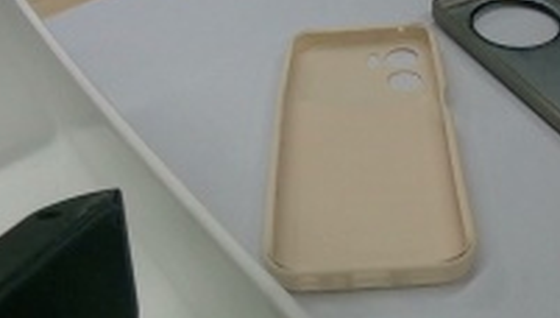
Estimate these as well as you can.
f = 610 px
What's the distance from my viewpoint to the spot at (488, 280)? 214 mm.
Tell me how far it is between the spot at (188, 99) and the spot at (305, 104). 63 mm.
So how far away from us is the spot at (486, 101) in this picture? 291 mm.
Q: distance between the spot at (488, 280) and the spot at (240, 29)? 227 mm.
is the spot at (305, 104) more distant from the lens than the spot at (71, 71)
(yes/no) Yes.
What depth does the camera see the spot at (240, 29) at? 376 mm.
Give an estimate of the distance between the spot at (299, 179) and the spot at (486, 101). 103 mm.
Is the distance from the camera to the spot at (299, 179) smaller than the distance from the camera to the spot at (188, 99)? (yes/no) Yes.
